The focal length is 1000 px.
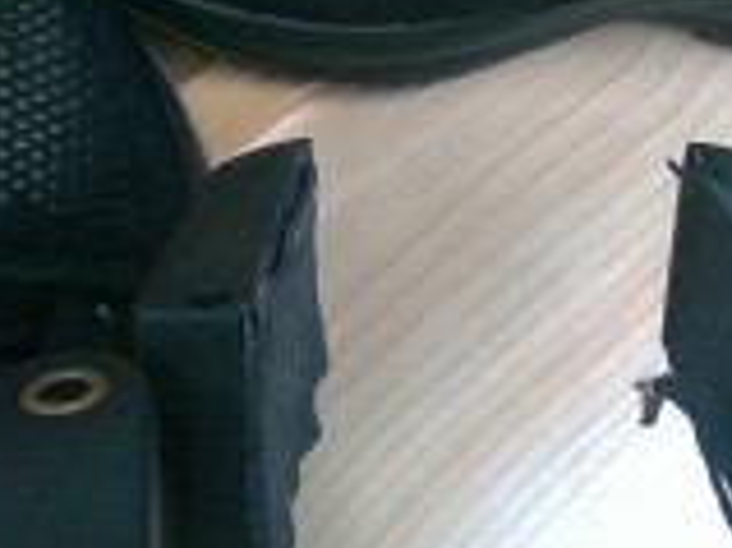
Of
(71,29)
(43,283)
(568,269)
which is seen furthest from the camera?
(568,269)

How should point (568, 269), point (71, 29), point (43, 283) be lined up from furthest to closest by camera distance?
point (568, 269)
point (71, 29)
point (43, 283)

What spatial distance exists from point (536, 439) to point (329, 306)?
2.41 inches

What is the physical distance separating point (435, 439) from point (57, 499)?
0.619 ft

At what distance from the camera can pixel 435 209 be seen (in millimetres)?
263

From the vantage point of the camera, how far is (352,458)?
0.807 feet

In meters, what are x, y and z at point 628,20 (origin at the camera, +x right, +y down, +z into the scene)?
(0.074, -0.071, 0.273)

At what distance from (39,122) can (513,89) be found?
0.132 m

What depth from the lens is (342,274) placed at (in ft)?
0.847

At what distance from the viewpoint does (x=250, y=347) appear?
0.255ft

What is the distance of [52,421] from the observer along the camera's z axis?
7.2 cm

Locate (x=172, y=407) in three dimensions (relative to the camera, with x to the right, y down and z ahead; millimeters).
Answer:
(-15, 10, 79)

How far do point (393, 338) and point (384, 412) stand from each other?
0.019 metres

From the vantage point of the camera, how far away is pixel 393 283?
0.846 ft

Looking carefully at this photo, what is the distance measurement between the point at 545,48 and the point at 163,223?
0.130m

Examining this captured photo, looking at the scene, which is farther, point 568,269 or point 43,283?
point 568,269

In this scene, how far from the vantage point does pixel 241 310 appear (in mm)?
77

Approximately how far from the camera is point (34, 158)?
19.1 cm

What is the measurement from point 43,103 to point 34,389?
135 millimetres

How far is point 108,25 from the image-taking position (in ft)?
0.709

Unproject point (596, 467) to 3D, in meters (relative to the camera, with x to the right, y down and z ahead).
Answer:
(0.057, 0.047, 0.247)

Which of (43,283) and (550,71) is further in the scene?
(550,71)
